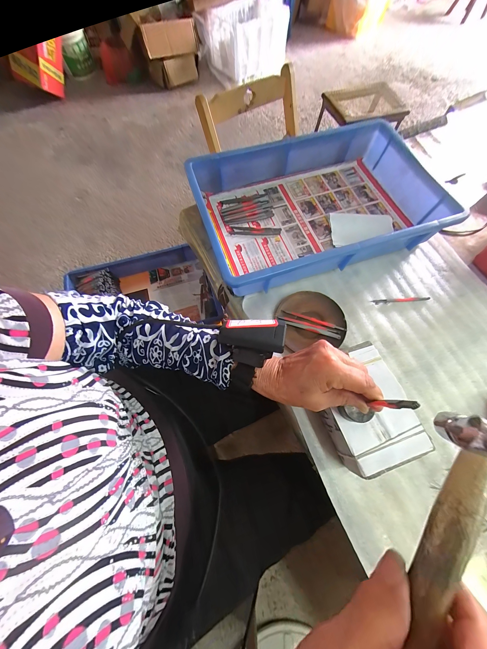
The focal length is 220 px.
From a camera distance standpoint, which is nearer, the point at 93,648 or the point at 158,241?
the point at 93,648

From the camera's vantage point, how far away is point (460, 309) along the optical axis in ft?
1.271

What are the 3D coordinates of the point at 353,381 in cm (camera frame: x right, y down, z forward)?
(10.3, 5.3, 20.6)

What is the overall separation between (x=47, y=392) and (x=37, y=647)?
14.0 cm

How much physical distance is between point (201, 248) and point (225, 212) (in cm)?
9.8

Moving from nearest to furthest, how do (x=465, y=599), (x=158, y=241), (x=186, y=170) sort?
(x=465, y=599) → (x=186, y=170) → (x=158, y=241)

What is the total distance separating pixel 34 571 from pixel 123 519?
2.45 inches

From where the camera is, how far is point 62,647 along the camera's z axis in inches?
5.01

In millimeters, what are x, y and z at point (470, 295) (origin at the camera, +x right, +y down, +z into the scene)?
(408, -52, 397)

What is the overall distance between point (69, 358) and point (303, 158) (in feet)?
1.808

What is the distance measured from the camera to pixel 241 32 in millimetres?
1484

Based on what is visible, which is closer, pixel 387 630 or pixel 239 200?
pixel 387 630

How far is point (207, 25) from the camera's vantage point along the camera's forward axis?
1.320 metres

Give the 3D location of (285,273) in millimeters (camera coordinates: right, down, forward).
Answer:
(63, -78, 336)

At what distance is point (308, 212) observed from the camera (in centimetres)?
46.5

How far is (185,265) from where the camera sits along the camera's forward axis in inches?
29.69

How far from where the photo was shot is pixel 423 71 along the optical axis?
163.0 cm

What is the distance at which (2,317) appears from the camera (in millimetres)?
165

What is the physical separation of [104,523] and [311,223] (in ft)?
1.704

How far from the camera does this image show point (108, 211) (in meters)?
1.266

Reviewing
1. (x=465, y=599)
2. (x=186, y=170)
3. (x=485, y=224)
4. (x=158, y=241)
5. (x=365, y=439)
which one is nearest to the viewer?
(x=465, y=599)

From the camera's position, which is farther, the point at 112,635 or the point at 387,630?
the point at 112,635

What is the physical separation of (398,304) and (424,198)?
215mm
